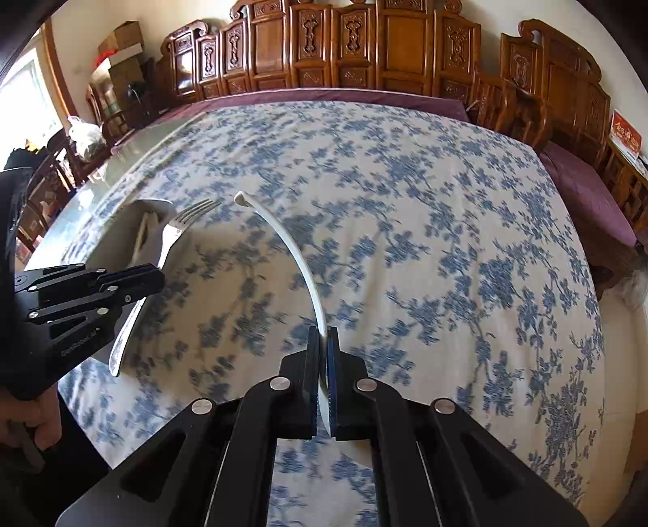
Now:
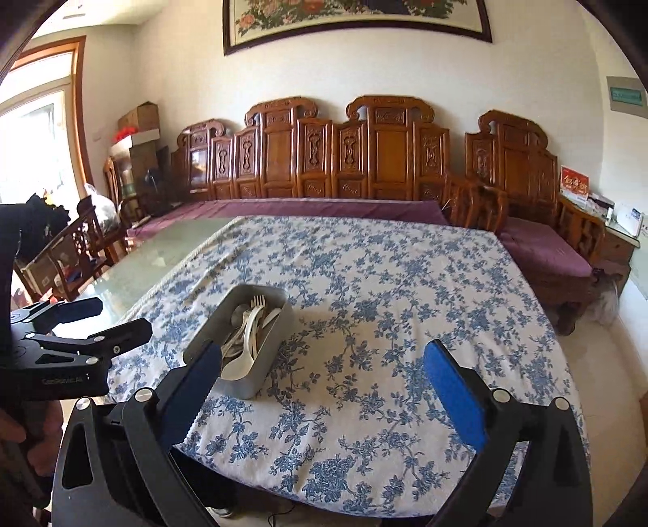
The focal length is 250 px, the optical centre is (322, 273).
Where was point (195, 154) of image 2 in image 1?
[180, 58]
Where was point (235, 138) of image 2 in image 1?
[221, 34]
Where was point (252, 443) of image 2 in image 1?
[111, 426]
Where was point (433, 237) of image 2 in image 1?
[445, 131]
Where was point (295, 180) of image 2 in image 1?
[288, 69]
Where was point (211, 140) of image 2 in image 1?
[195, 41]
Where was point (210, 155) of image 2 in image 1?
[195, 56]
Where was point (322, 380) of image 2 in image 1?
[188, 355]
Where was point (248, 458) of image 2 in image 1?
[108, 443]
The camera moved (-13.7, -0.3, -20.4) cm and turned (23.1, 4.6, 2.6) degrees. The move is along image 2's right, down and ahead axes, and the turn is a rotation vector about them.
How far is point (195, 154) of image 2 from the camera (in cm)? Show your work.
Match in image 1: (180, 58)
Lens distortion: too large to triangulate
Depth by eye ≈ 164.0 cm
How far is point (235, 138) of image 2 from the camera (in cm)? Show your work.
Match in image 1: (221, 34)
Lens distortion: too large to triangulate
Depth by eye ≈ 151.4 cm
